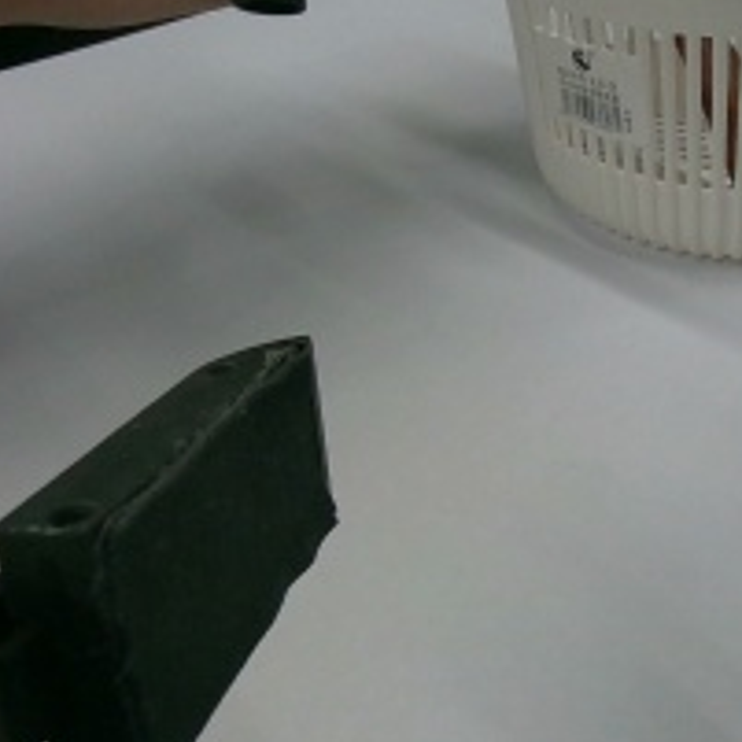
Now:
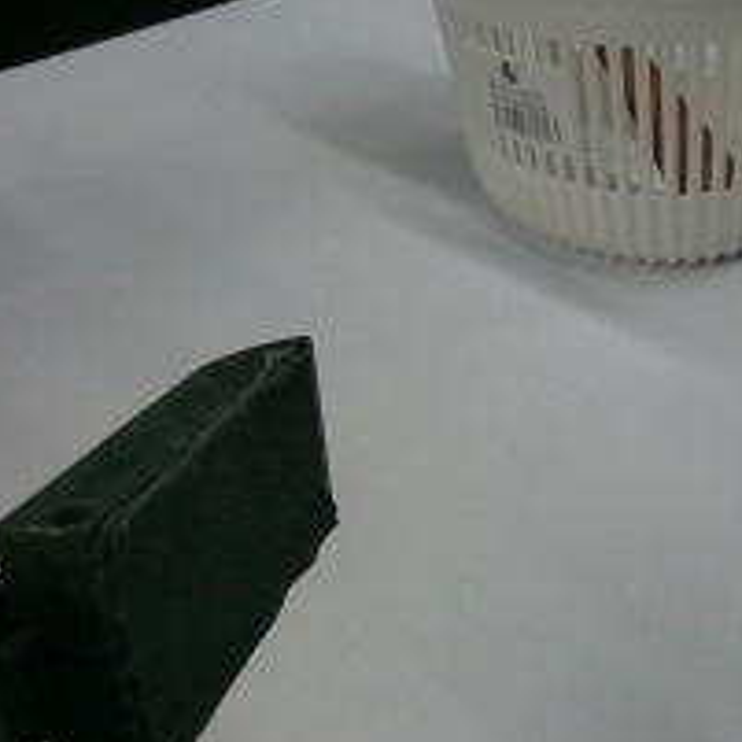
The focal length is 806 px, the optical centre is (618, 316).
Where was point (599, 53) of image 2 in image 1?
[678, 42]
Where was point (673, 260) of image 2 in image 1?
[739, 256]
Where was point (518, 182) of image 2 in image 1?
[584, 173]
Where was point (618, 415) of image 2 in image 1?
[686, 413]
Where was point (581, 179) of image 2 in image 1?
[649, 171]
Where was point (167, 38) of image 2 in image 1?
[229, 22]
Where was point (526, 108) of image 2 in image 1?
[596, 97]
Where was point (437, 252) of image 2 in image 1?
[499, 242]
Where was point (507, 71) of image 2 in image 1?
[580, 59]
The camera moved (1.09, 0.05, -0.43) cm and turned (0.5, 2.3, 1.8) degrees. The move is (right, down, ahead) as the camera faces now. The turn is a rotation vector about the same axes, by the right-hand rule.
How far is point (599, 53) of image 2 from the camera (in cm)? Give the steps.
Match in image 1: (678, 42)
Lens distortion: small
With the camera's turn undone = (678, 42) rotated by (-0.5, -2.3, -1.8) degrees = (637, 49)
Disparity in x = 637 - 599 = 38 px
Pixels from centre = 637 - 618 = 19 px
Depth = (focal length · move right - pixels from centre · move ahead) / disparity = (806 · 1.09 - 19 · (-0.43)) / 38 = (878.54 - (-8.17)) / 38 = 886.71 / 38 = 23.3 cm
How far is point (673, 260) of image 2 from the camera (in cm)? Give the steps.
Match in image 1: (739, 256)
Lens distortion: small
With the camera's turn undone = (739, 256) rotated by (-0.5, -2.3, -1.8) degrees = (704, 260)
Disparity in x = 704 - 673 = 31 px
Pixels from centre = 704 - 618 = 86 px
Depth = (focal length · move right - pixels from centre · move ahead) / disparity = (806 · 1.09 - 86 · (-0.43)) / 31 = (878.54 - (-36.98)) / 31 = 915.52 / 31 = 29.5 cm
